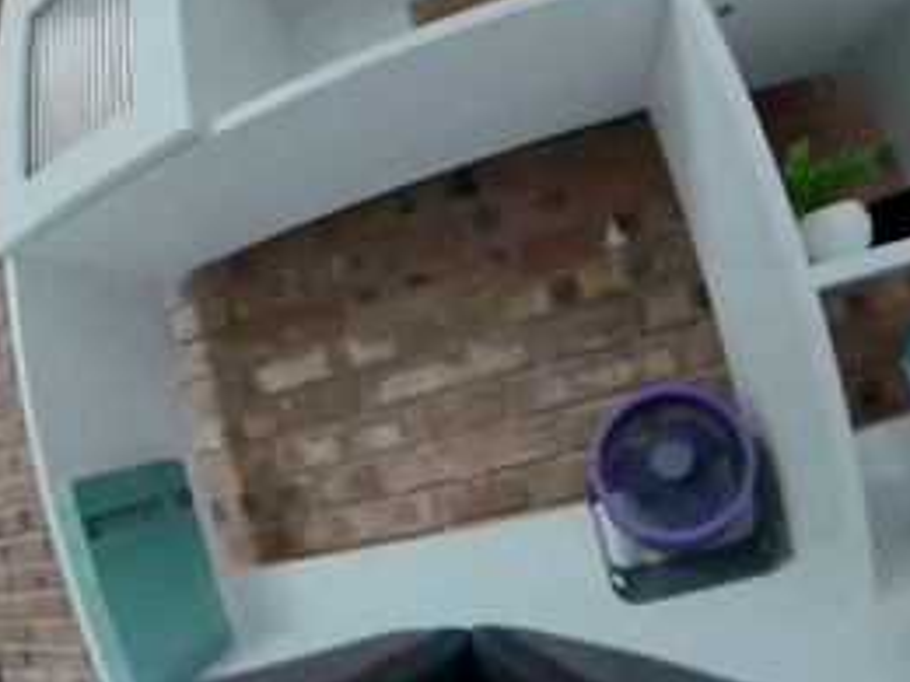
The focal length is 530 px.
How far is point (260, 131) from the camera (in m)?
0.42
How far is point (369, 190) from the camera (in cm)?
61.3
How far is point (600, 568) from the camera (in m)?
0.56
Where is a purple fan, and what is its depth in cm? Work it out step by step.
Location: (677, 463)
Edge pixels: (593, 470), (754, 470)
Span in pixels = 754 - 593 = 161 px
Actual span ≈ 14.7 cm
Depth = focal length · actual span / span in pixels = 530 · 14.7 / 161 = 48.4 cm
